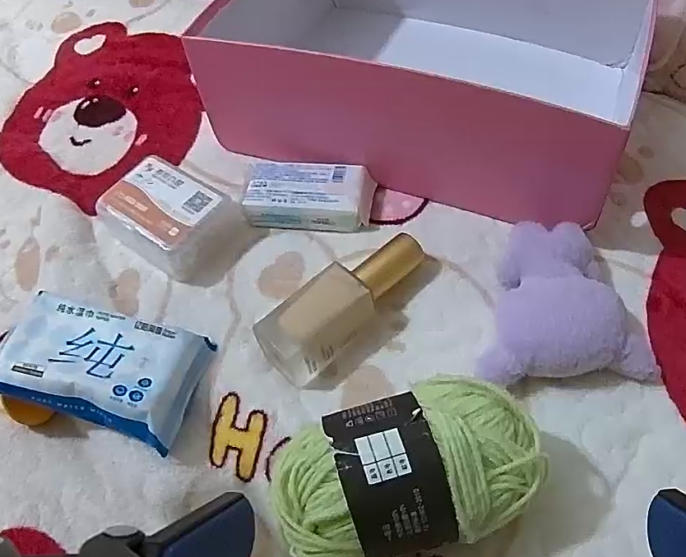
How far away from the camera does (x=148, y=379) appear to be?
0.294 m

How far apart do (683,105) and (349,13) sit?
0.935ft

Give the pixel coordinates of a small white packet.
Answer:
(304,193)

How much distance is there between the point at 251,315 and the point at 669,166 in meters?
0.302

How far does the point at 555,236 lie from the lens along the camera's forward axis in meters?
0.334

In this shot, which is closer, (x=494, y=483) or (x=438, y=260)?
(x=494, y=483)

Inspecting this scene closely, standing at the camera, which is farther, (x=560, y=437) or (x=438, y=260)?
(x=438, y=260)

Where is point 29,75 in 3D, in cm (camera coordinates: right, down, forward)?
(-30.0, -19.7, 50.5)

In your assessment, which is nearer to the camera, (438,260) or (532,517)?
(532,517)

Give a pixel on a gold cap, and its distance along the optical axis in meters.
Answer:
(391, 264), 0.336 meters

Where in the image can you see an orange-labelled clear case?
[166,210]

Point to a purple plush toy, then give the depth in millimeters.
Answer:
(561, 307), 298 millimeters

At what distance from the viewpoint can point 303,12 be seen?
1.510 ft

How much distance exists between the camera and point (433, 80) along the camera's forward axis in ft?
0.978

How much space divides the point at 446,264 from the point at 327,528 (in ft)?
0.588

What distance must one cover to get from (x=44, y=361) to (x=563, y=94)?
1.247 ft

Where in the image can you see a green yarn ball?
[409, 476]

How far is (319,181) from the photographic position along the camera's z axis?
37.5 centimetres

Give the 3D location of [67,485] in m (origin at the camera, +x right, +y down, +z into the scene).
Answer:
(-0.150, 0.102, 0.290)

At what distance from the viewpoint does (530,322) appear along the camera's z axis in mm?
297

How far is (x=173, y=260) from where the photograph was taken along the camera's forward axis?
0.352 metres

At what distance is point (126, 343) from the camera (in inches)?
12.13

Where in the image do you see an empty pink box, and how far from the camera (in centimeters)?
(409, 128), 33.5 centimeters
